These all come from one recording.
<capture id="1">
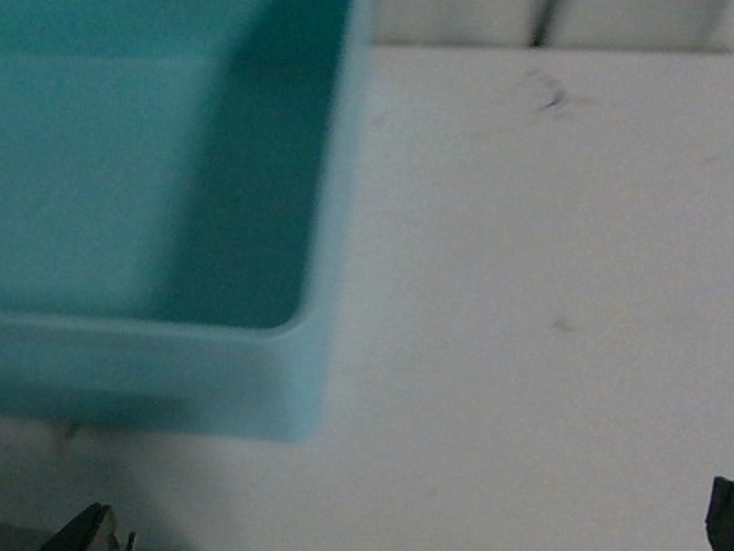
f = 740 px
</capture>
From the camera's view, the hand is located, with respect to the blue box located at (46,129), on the right.
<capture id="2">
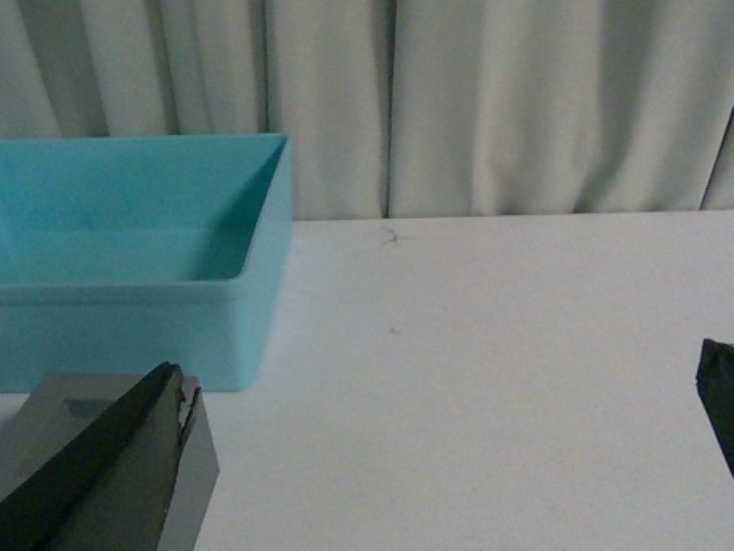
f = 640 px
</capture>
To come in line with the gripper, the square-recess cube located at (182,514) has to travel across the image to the right.
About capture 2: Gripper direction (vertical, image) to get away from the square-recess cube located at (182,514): up.
